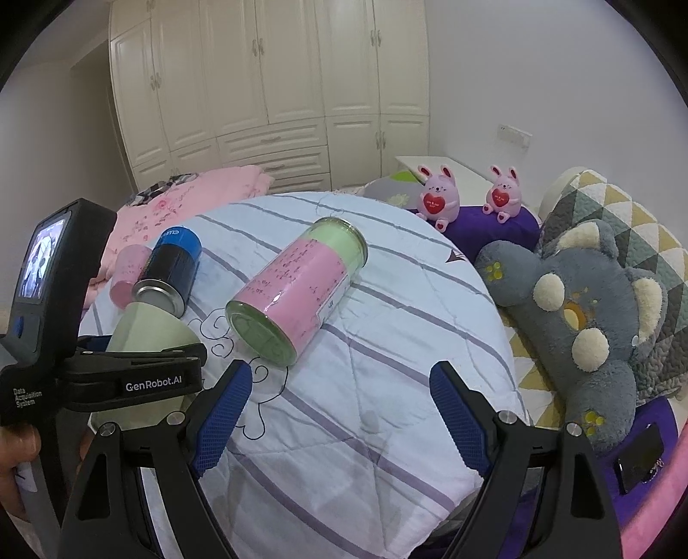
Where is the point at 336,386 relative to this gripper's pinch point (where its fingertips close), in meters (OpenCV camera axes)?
(-0.003, 0.032, 0.062)

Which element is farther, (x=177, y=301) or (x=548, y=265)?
(x=548, y=265)

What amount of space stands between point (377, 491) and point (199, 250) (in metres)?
0.335

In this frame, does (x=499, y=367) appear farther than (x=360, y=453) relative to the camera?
Yes

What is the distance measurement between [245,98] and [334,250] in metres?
1.886

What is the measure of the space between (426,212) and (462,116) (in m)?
1.200

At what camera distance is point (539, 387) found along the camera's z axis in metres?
0.474

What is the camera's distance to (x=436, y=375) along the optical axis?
0.354ft

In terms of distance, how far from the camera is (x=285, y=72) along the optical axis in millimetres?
1311

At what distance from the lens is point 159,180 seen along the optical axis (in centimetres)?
163.2

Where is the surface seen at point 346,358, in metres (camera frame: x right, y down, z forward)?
(0.007, 0.051, 0.209)

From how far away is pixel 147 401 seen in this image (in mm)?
105

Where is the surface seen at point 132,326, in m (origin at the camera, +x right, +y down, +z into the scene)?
(-0.144, 0.022, 0.143)

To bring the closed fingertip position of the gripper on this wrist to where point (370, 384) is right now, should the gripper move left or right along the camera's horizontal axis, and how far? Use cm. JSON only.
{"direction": "right", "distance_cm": 2.3}

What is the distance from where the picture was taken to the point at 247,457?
5.94 inches

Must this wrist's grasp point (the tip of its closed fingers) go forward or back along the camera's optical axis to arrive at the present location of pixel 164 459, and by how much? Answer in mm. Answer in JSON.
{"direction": "back", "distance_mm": 79}

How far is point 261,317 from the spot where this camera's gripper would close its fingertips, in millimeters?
72

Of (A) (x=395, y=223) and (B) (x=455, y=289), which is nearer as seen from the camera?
(B) (x=455, y=289)

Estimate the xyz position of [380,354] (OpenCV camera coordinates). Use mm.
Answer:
(34, 48, 210)

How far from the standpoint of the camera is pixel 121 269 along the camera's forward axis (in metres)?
0.250

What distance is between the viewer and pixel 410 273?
11.05 inches

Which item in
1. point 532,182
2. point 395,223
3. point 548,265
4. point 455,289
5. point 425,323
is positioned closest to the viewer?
point 425,323

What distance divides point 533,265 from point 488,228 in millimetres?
167

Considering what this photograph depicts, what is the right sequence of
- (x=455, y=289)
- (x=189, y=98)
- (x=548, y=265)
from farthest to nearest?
1. (x=189, y=98)
2. (x=548, y=265)
3. (x=455, y=289)

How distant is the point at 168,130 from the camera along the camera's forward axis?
4.574ft

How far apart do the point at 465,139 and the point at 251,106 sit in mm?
1446

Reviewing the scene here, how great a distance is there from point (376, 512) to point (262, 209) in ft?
1.483
